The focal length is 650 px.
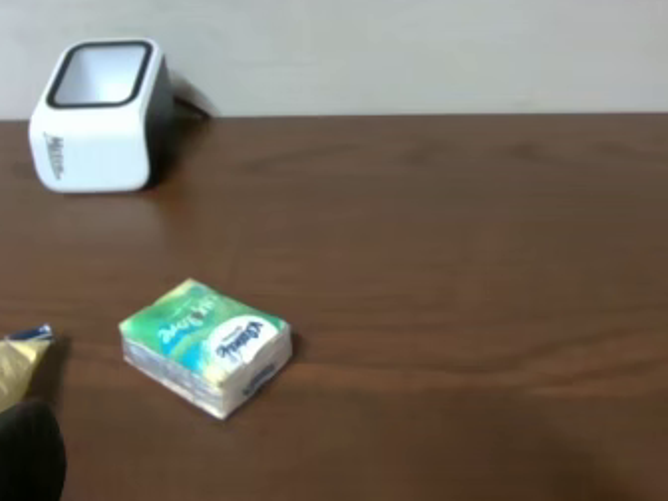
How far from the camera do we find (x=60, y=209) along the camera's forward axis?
0.494 metres

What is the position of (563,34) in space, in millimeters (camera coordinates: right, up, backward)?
(201, 189, -543)

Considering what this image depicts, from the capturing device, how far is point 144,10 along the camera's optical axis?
572 mm

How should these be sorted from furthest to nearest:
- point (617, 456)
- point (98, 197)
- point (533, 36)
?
point (533, 36) > point (98, 197) > point (617, 456)

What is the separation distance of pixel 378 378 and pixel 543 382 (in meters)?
0.081

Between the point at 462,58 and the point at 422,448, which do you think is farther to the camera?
the point at 462,58

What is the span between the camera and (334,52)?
57.5cm

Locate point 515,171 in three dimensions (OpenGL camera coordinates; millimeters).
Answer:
(143, 62, -495)

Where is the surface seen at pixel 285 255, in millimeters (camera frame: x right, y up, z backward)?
(-31, -3, -422)

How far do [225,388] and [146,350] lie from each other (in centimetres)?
4.7

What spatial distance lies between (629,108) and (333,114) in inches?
10.86

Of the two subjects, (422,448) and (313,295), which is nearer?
(422,448)

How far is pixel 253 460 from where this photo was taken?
0.959ft

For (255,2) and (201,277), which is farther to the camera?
(255,2)

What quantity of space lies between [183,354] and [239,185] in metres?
0.224

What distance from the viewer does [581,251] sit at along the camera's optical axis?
0.401 metres

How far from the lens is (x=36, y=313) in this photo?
0.393 m

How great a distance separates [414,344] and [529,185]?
0.639ft

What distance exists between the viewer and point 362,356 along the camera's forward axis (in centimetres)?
34.1

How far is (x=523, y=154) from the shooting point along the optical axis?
51.7 centimetres

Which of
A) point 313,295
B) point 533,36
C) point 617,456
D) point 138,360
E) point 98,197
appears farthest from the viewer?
point 533,36

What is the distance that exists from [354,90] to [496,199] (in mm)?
197

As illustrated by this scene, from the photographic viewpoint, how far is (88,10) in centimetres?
57.7
